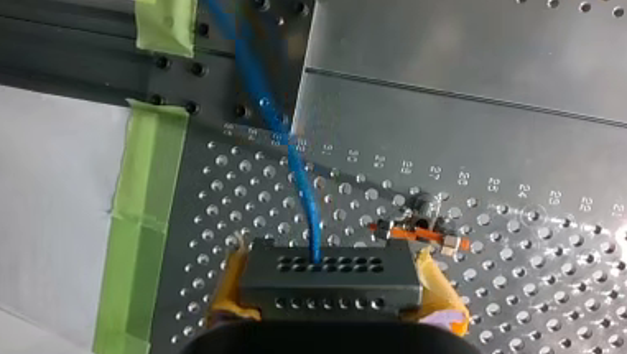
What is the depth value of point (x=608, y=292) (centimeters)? ~32.5 cm
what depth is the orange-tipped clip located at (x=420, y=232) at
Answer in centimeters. ~19.7 cm
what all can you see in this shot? A dark gripper block with holes, a blue cable, a small orange and metal part, green tape, a white sheet and a perforated metal surface with numbers.
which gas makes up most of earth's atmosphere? nitrogen
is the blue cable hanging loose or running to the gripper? running to the gripper
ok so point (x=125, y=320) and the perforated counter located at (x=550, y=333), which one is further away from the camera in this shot point (x=125, y=320)
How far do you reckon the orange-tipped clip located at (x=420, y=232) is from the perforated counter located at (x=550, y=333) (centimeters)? ~20.0 cm
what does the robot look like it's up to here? It looks like the gripper is near a small orange and metal part on the work surface, maybe to pick it up or place it.
